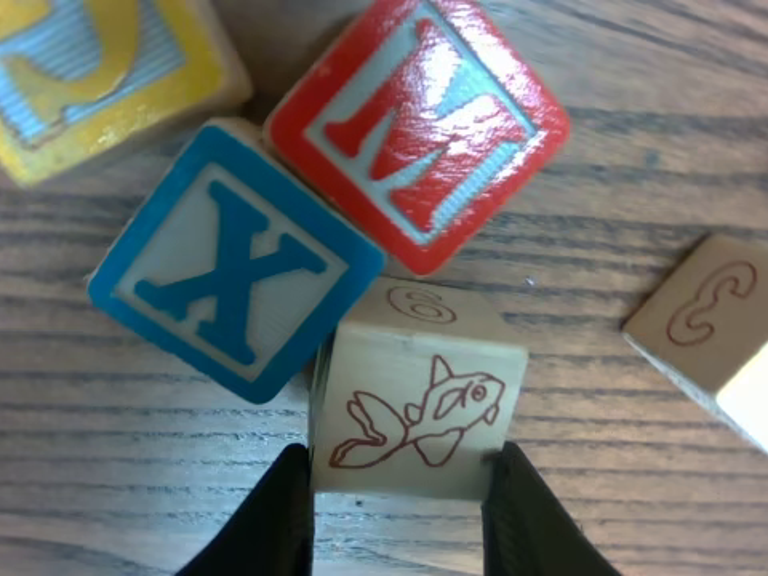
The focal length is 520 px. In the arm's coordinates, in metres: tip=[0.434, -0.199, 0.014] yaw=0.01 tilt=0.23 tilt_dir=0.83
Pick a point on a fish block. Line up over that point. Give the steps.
Fish block: at (420, 367)
Spot straight below the gripper: (387, 472)
Gap right in the image ≈ 0.003 m
Gap up in the image ≈ 0.026 m
Image right, in the arm's axes = (cos(yaw), sin(yaw)) = (cos(0.01), sin(0.01)) = (1.000, 0.010)
Image up, in the arm's axes = (-sin(yaw), cos(yaw)) = (-0.010, 1.000)
Move = gap right * image right + gap up * image up = 0.003 * (1.000, 0.010) + 0.026 * (-0.010, 1.000) = (0.003, 0.026) m
New position = tip + move = (0.434, -0.199) + (0.003, 0.026) = (0.437, -0.173) m
Distance to move = sqrt(0.003^2 + 0.026^2) = 0.026 m
Lined up already (within 0.02 m)? 0.026 >= 0.02, so no
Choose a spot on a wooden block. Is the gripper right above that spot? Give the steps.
Wooden block: at (765, 330)
Spot straight below the gripper: (387, 472)
Gap right in the image ≈ 0.062 m
Gap up in the image ≈ 0.028 m
Image right, in the arm's axes = (cos(yaw), sin(yaw)) = (cos(0.01), sin(0.01)) = (1.000, 0.010)
Image up, in the arm's axes = (-sin(yaw), cos(yaw)) = (-0.010, 1.000)
Move = gap right * image right + gap up * image up = 0.062 * (1.000, 0.010) + 0.028 * (-0.010, 1.000) = (0.062, 0.029) m
New position = tip + move = (0.434, -0.199) + (0.062, 0.029) = (0.496, -0.170) m
Distance to move = sqrt(0.062^2 + 0.029^2) = 0.068 m
Lined up (within 0.02 m)? 0.068 >= 0.02, so no
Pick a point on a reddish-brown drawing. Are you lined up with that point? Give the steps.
Reddish-brown drawing: at (460, 405)
Spot straight below the gripper: (387, 472)
Gap right in the image ≈ 0.010 m
Gap up in the image ≈ 0.019 m
Image right, in the arm's axes = (cos(yaw), sin(yaw)) = (cos(0.01), sin(0.01)) = (1.000, 0.010)
Image up, in the arm's axes = (-sin(yaw), cos(yaw)) = (-0.010, 1.000)
Move = gap right * image right + gap up * image up = 0.010 * (1.000, 0.010) + 0.019 * (-0.010, 1.000) = (0.010, 0.019) m
New position = tip + move = (0.434, -0.199) + (0.010, 0.019) = (0.444, -0.180) m
Distance to move = sqrt(0.010^2 + 0.019^2) = 0.021 m
Lined up (within 0.02 m)? 0.021 >= 0.02, so no
